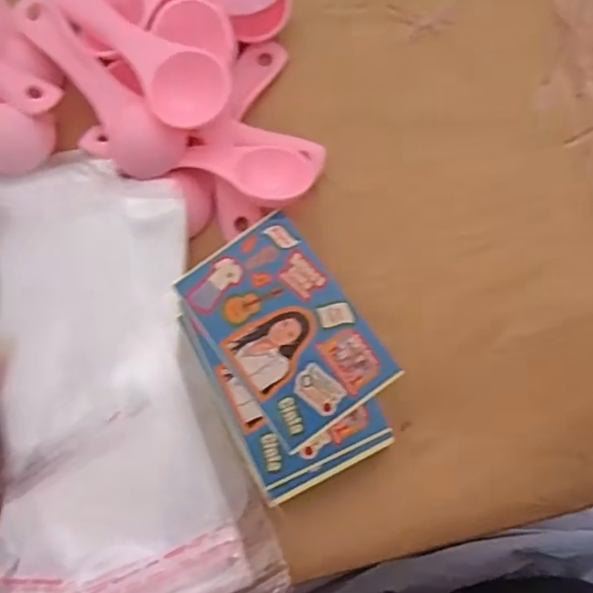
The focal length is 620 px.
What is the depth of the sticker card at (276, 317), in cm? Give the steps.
Edges: (219, 247), (346, 416)
Physical size ≈ 9.1 cm
Size in pixels = √((346 - 219)² + (416 - 247)²) = 211 px
Distance = focal length × physical size / size in pixels = 620 × 9.1 / 211 = 26.7 cm
